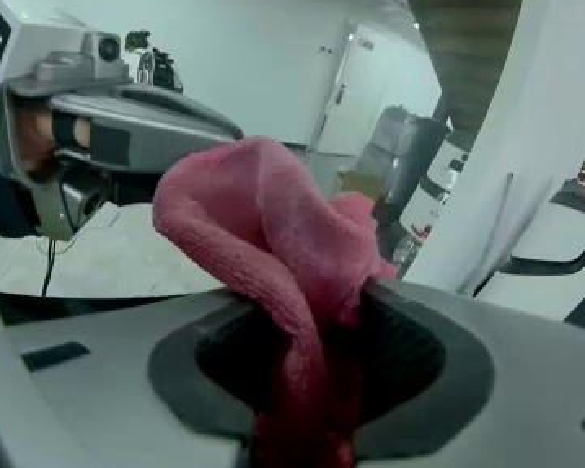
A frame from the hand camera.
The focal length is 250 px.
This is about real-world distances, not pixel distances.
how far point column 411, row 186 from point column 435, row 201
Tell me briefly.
My estimate is 1.8 feet.

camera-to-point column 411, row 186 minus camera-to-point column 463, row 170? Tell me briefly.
Point column 411, row 186 is 4.2 feet farther back.

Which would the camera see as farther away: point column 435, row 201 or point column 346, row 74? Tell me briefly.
Looks like point column 346, row 74.

